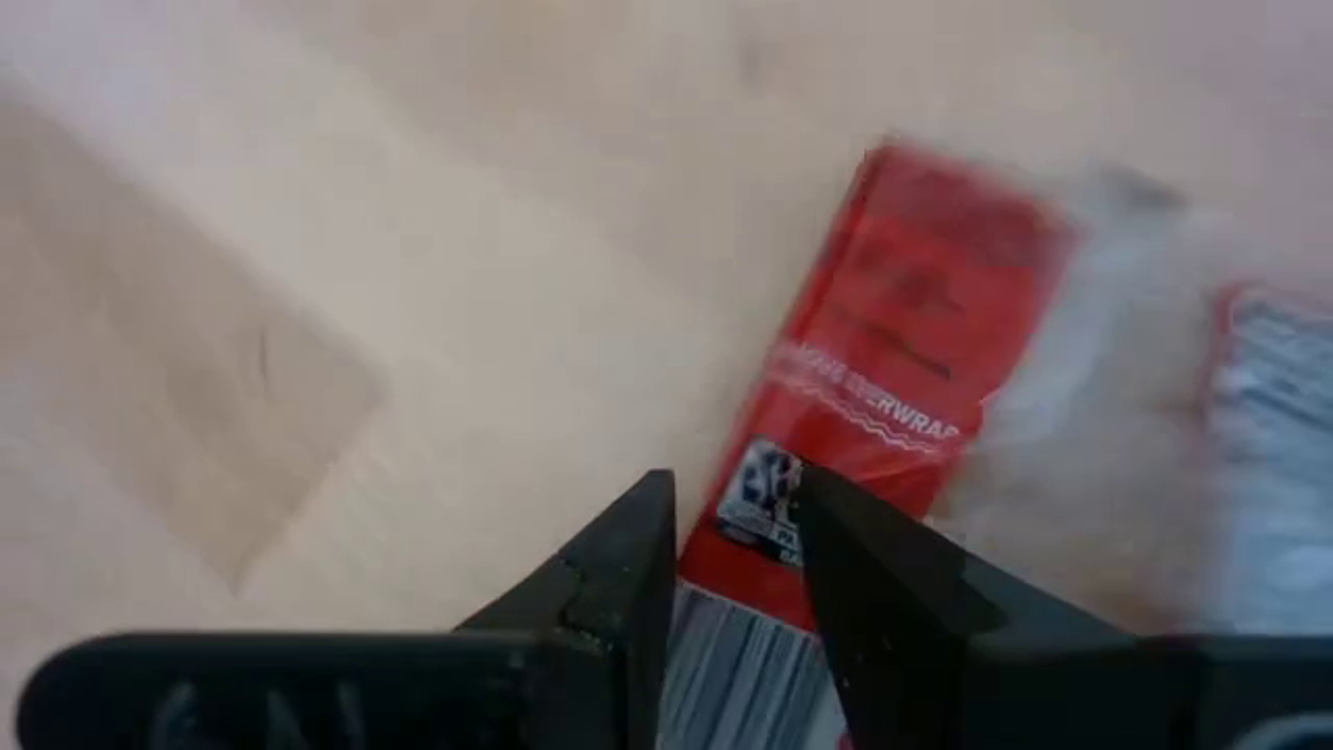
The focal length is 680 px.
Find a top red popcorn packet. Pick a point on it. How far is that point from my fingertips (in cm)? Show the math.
Where the fingertips would meet: pixel (736, 493), depth ≈ 10.9 cm
Top red popcorn packet: pixel (919, 311), depth ≈ 11.2 cm
Forward = object depth - fingertip depth = 11.2 - 10.9 = 0.3 cm
Right of the fingertips ≈ 3.1 cm
Down from the fingertips ≈ -3.0 cm
Total distance = √(forward² + right² + down²) = √(0.3² + 3.1² + (-3.0)²) = 4.3 cm
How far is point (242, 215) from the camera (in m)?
0.141
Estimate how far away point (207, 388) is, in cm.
13.3
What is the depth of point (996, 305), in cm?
11.2
